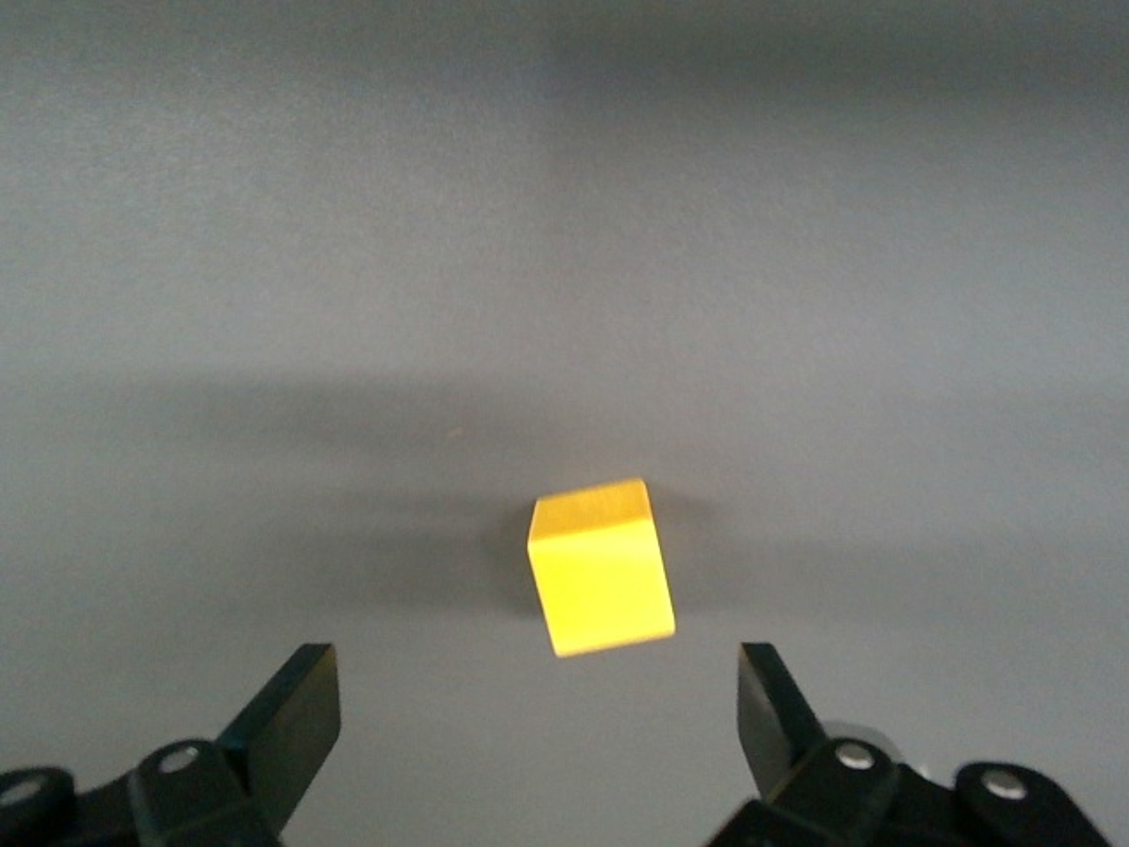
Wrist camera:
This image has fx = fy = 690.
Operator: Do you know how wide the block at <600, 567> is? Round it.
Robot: Just about 5 cm.
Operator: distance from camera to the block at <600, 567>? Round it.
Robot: Roughly 26 cm.
